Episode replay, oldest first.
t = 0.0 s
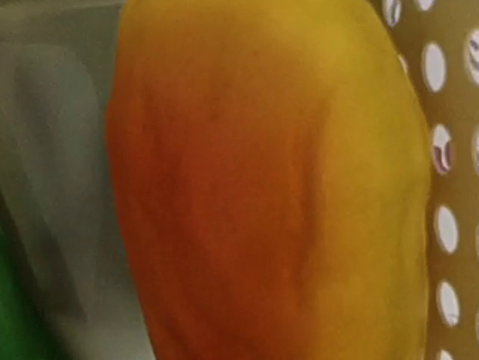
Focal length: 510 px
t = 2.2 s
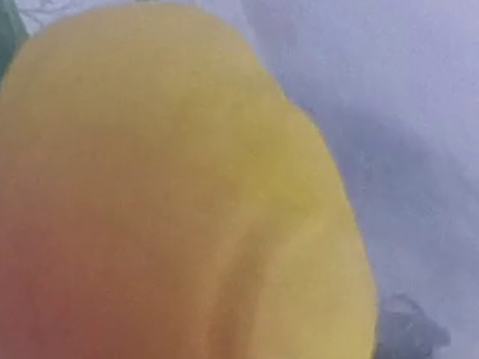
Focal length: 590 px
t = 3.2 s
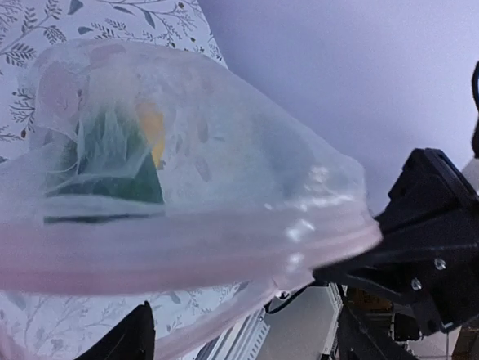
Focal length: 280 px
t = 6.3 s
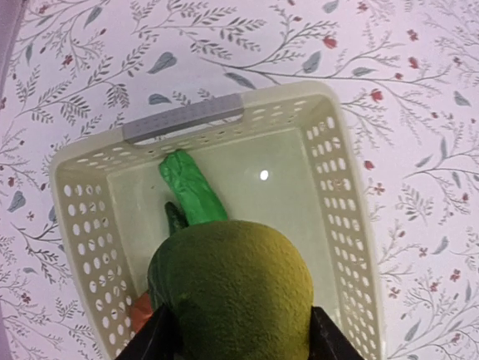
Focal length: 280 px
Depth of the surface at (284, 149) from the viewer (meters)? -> Somewhere near 0.255 m.
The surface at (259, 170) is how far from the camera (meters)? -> It's 0.254 m away.
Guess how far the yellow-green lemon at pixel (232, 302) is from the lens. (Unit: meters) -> It's 0.080 m away.
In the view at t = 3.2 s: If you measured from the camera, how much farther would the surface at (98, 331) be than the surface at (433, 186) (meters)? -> The gap is 0.134 m.
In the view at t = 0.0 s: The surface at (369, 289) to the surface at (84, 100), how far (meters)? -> I get 0.081 m.
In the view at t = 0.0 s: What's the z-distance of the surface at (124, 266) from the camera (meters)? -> 0.124 m or so.
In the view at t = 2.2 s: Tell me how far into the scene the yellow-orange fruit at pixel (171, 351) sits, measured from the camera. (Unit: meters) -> 0.063 m from the camera.
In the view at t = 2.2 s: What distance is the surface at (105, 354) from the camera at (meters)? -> Estimated at 0.063 m.
